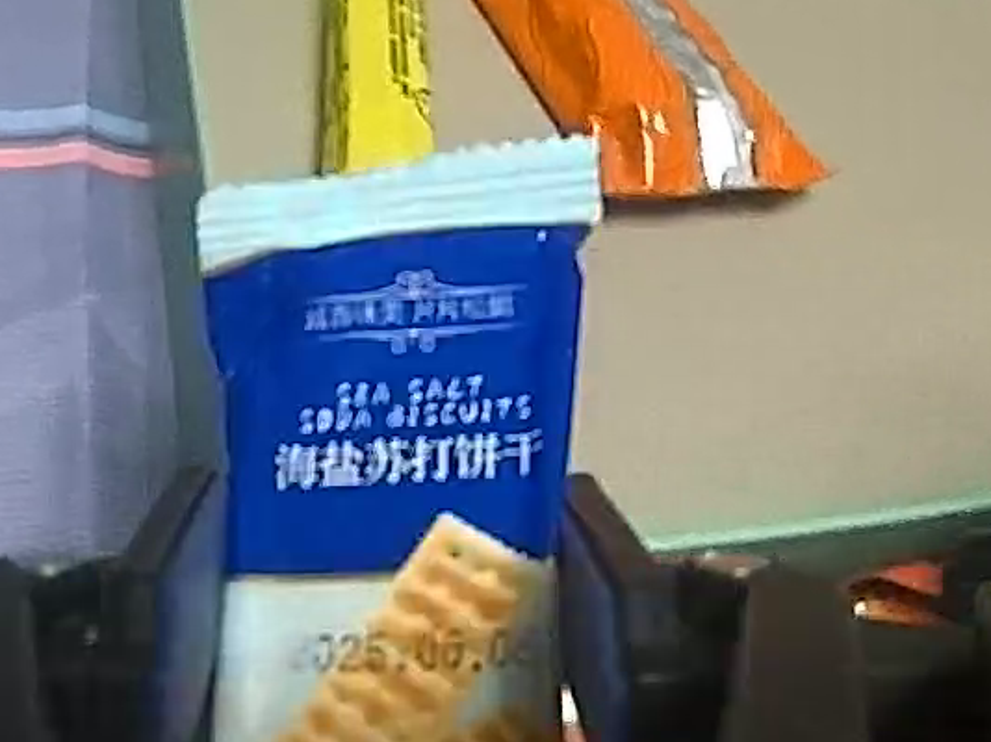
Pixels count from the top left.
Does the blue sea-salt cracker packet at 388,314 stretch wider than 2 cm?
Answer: yes
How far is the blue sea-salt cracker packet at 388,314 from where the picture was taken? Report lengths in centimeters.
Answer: 14.6 cm
